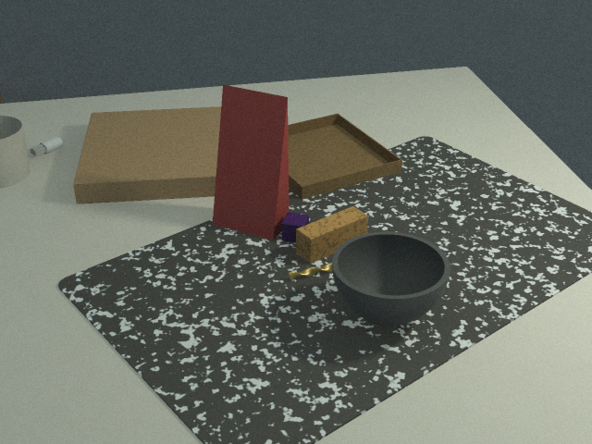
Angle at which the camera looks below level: 32 deg
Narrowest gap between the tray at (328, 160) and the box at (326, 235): 8.3 cm
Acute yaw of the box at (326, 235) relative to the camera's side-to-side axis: 36 deg
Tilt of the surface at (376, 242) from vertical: 7 deg
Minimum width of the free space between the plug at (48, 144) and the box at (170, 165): 3.4 cm
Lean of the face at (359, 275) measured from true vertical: 34 deg
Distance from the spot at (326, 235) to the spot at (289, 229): 4.9 cm
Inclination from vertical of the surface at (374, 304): 8 deg
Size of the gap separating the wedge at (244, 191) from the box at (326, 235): 3.5 cm
